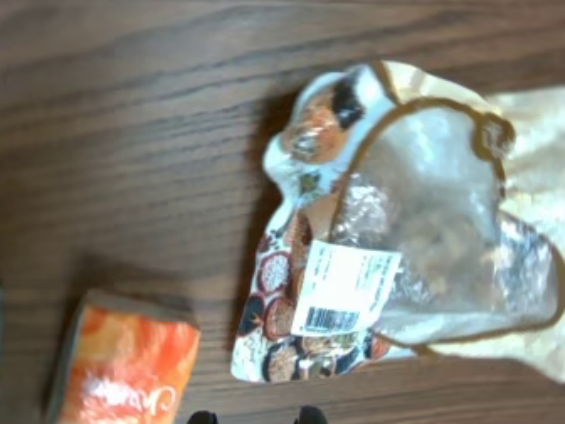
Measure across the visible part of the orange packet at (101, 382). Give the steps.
Real span: about 5.2 cm
Endpoints: (59, 372), (178, 402)
Apparent span = sqrt((178 - 59)^2 + (402 - 372)^2) = 123 px
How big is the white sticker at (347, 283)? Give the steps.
Real span: about 4.1 cm
Endpoints: (337, 334), (355, 248)
Apparent span = sqrt((355 - 337)^2 + (334 - 248)^2) = 88 px
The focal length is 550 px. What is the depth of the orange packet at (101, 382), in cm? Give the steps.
Distance from the camera = focal length * real span / apparent span = 550 * 5.2 / 123 = 23.3 cm
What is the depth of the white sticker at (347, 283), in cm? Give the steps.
Distance from the camera = focal length * real span / apparent span = 550 * 4.1 / 88 = 25.6 cm
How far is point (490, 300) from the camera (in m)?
0.260
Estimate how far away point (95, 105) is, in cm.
23.2
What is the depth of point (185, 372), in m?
0.238
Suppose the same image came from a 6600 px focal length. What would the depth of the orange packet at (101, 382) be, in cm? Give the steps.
Distance from the camera = focal length * real span / apparent span = 6600 * 5.2 / 123 = 279.0 cm
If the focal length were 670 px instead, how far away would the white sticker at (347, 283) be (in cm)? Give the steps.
Distance from the camera = focal length * real span / apparent span = 670 * 4.1 / 88 = 31.2 cm
